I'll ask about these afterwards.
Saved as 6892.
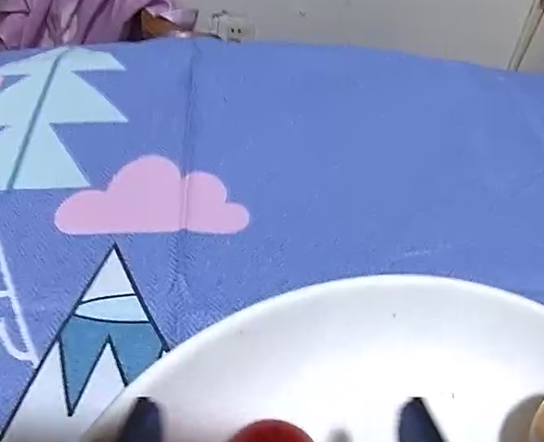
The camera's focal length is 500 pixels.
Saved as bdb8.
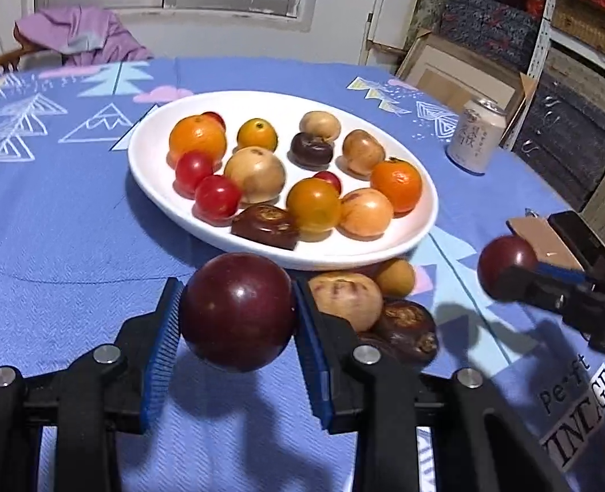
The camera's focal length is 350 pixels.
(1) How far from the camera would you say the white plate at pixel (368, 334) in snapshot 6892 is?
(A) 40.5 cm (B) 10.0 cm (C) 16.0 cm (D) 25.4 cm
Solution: (C)
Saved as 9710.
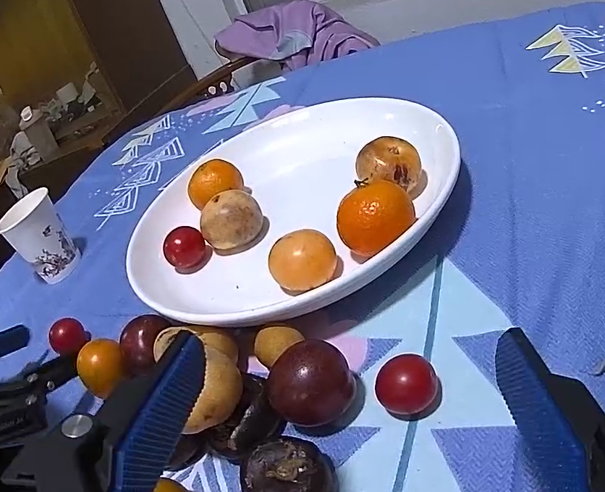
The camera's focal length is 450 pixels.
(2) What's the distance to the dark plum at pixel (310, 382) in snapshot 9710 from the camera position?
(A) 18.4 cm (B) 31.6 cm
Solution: (A)
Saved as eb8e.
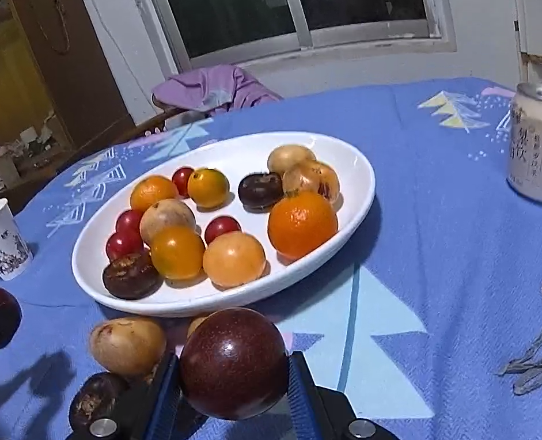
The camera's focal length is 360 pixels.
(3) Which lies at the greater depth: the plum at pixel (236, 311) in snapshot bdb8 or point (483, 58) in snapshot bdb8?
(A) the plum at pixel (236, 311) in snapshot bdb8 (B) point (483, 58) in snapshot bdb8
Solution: (B)
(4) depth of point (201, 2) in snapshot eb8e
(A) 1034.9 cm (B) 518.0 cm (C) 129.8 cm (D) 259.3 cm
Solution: (C)
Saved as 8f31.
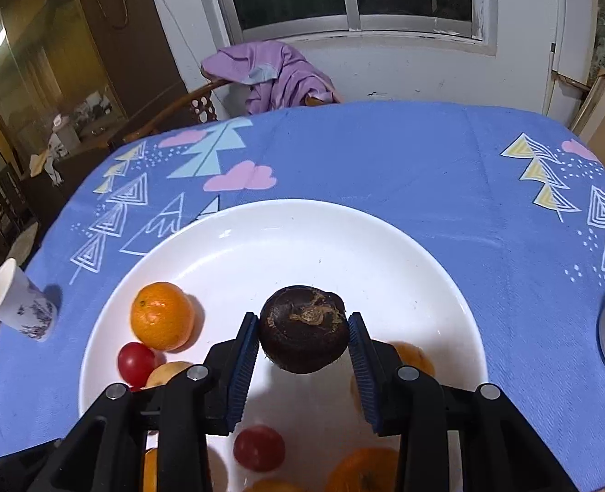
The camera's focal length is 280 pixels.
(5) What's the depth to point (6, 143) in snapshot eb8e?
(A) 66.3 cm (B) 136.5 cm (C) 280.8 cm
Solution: (B)
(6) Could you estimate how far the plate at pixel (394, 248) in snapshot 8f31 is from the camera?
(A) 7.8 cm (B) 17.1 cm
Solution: (B)
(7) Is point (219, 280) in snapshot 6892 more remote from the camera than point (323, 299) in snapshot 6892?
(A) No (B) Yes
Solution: (B)
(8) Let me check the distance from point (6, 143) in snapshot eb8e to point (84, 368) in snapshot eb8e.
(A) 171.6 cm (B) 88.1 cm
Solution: (A)
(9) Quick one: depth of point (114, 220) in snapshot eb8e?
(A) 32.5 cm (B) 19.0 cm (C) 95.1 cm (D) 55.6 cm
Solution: (A)
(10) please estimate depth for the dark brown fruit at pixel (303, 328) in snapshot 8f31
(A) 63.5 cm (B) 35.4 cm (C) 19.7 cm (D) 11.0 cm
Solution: (D)
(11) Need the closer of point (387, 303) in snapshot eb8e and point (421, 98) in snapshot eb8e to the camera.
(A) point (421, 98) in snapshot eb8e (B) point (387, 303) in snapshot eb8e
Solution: (B)
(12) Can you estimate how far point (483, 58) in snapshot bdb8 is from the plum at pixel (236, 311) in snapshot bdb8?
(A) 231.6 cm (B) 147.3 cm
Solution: (B)
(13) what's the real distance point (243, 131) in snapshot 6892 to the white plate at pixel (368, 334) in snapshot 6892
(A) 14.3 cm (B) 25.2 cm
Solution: (A)
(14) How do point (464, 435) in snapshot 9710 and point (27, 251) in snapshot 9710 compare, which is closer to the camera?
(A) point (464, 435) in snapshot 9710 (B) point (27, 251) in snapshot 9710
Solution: (A)
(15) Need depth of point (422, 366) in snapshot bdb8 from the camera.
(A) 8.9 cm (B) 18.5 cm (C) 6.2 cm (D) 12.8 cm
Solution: (B)
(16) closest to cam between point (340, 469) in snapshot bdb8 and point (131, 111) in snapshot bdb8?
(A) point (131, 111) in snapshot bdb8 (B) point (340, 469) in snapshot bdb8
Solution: (B)
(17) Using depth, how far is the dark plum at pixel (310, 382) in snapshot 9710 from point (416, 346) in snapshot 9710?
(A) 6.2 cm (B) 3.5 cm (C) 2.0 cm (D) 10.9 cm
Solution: (A)
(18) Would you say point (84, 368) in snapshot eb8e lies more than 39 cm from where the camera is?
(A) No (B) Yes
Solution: (A)
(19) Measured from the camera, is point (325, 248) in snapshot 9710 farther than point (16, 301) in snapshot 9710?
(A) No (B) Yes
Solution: (A)
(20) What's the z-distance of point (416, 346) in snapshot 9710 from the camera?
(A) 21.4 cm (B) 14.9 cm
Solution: (A)
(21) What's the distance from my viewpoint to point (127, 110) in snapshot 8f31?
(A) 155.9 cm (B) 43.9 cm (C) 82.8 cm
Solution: (C)
